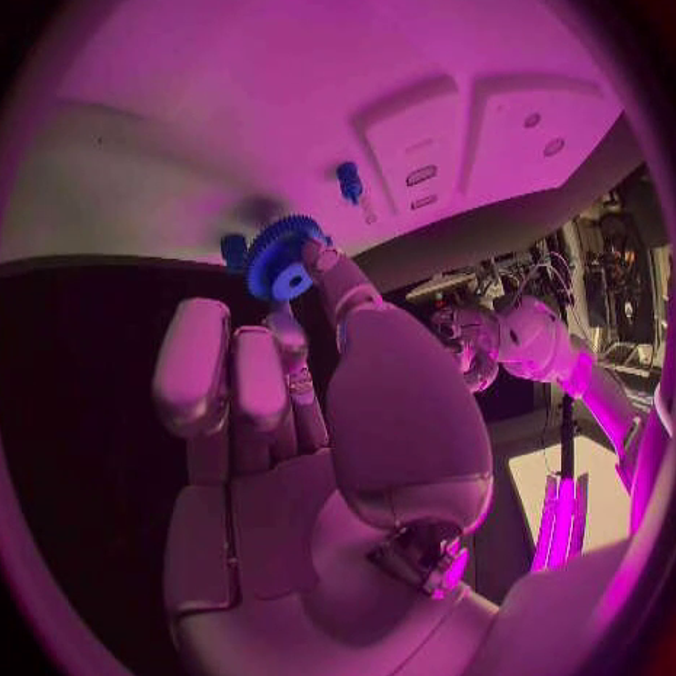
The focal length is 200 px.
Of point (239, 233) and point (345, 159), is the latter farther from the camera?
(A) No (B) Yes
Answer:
A
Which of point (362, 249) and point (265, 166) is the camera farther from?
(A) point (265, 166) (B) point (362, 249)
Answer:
B
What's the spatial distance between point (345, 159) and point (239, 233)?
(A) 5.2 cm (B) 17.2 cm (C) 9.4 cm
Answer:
C
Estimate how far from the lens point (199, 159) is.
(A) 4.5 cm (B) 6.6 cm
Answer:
B
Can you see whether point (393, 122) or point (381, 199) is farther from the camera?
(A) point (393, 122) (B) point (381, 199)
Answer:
B
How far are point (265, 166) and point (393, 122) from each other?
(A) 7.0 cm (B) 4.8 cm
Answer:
A
